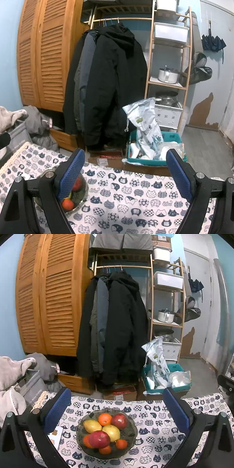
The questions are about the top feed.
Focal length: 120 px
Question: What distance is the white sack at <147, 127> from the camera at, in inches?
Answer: 27.3 in

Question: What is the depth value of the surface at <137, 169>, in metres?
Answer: 0.645 m

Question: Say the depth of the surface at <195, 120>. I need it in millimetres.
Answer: 1542 mm

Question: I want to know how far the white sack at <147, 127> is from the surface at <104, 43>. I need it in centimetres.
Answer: 55.1 cm

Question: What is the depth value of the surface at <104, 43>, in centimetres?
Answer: 60.0 cm

